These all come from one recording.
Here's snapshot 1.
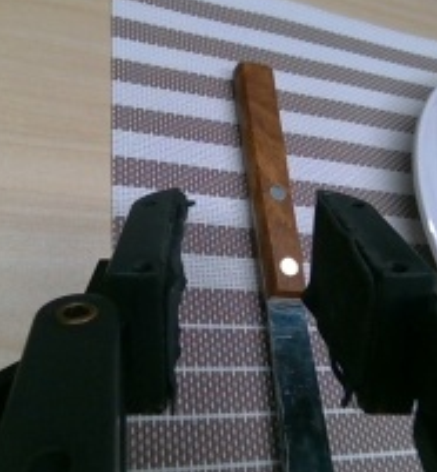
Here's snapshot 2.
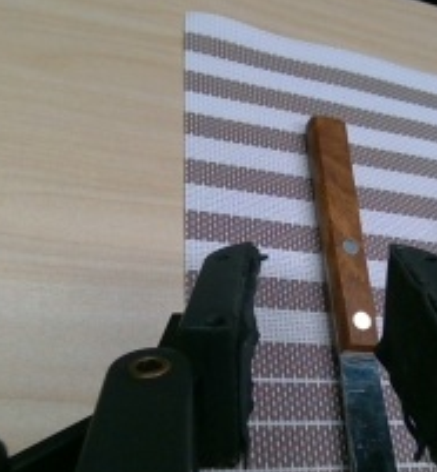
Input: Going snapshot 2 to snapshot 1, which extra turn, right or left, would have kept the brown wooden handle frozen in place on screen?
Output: left
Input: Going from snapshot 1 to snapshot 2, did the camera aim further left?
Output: yes
